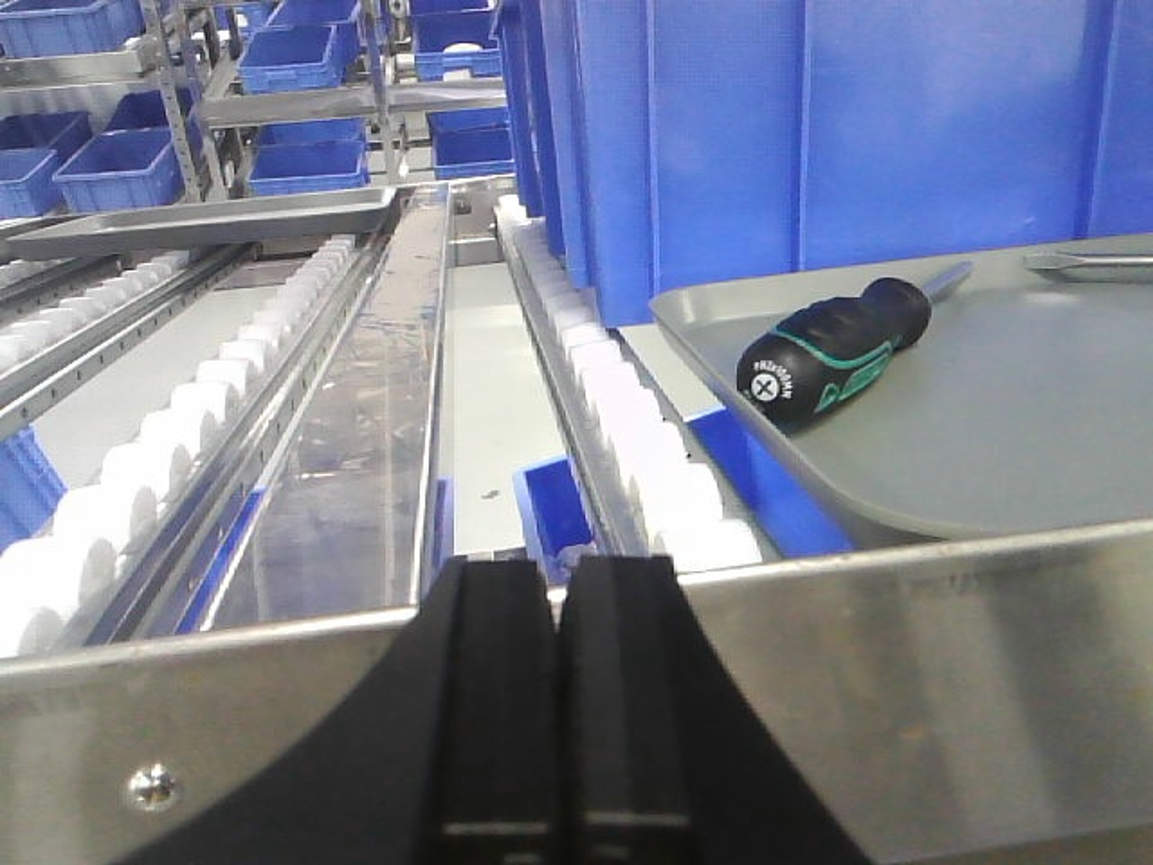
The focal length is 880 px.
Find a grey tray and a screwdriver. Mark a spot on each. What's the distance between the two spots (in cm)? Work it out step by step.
Grey tray: pixel (1011, 424), depth ≈ 26.7 cm
Screwdriver: pixel (835, 346), depth ≈ 25.7 cm
Offset across the image ≈ 6.0 cm
Depth offset = 26.7 − 25.7 = 1.0 cm
Total distance = √(offset across the image² + depth offset²) = √(6.0² + 1.0²) = 6.1 cm
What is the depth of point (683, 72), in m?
0.370
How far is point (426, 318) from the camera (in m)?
0.369
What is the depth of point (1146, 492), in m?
0.228
